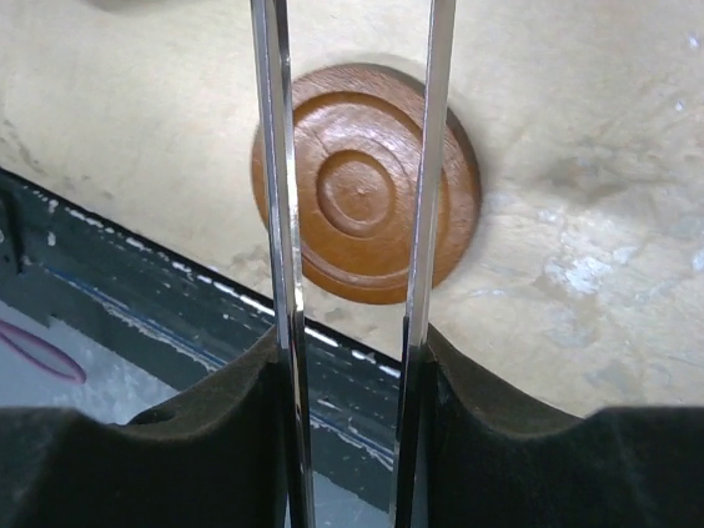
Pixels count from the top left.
**Question:** How far is the spot at pixel 502,352 from where the picture was taken? Measure in cm.
**Answer:** I'd say 23.4 centimeters.

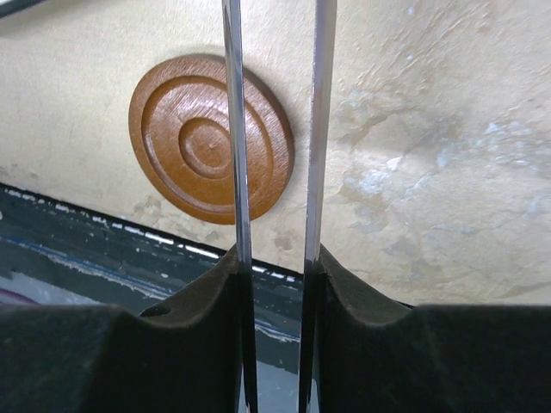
**Question:** How far is the spot at pixel 395,30 from where the picture was taken? Measure in cm.
**Answer:** I'd say 15.9 centimeters.

